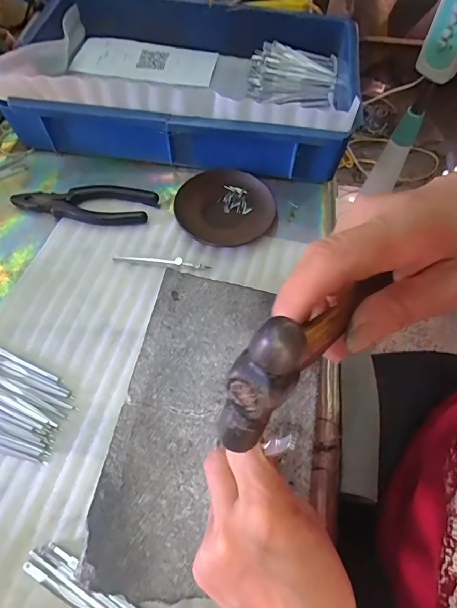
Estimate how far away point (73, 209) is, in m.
0.461
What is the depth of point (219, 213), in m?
0.463
